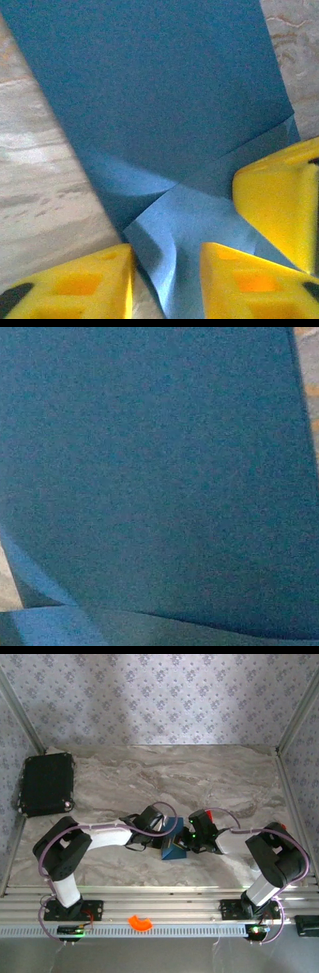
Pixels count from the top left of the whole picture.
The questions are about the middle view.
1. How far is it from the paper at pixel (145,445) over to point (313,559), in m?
0.035 meters
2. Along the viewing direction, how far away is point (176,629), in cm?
8.2 centimeters
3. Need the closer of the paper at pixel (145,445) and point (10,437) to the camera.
the paper at pixel (145,445)
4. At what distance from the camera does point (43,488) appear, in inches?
4.1 inches
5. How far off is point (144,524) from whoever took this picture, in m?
0.082 meters
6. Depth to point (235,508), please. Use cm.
6.7 centimeters
